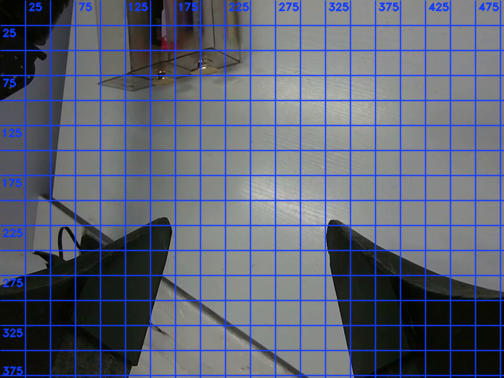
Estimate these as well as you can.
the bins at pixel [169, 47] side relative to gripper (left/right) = Left
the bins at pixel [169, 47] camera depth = 466 mm
